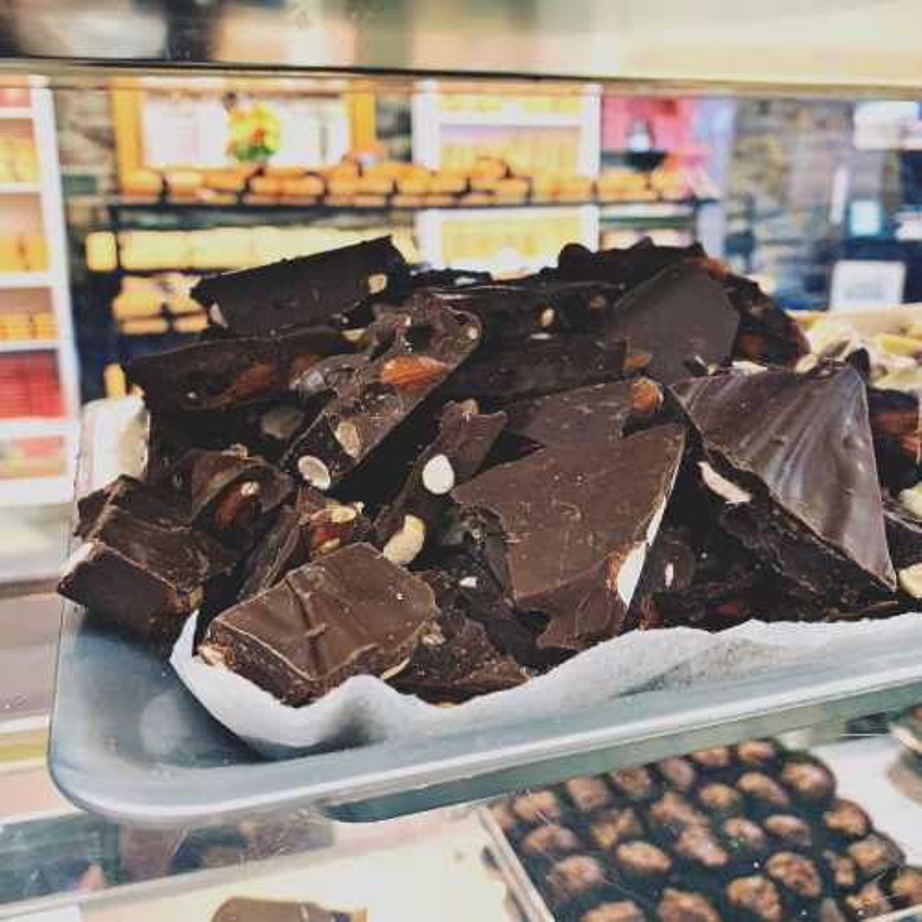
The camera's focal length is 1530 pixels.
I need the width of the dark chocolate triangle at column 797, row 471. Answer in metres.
0.061 m
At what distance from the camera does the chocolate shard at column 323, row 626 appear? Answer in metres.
0.469 m
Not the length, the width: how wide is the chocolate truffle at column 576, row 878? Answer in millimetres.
25 mm
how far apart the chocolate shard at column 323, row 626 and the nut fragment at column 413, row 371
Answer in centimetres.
11.9 cm
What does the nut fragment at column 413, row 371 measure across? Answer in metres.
0.011 m
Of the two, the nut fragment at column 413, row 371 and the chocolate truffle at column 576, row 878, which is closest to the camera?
The nut fragment
